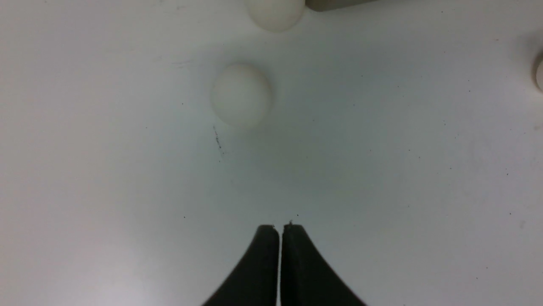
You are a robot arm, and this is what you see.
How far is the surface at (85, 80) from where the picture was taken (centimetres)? 24.5 cm
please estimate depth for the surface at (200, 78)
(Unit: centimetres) 26.1 cm
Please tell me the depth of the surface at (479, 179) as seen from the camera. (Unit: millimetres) 299 mm
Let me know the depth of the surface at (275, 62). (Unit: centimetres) 27.4 cm
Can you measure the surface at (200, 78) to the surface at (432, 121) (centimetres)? 17.7 cm
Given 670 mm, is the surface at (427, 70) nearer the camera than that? yes
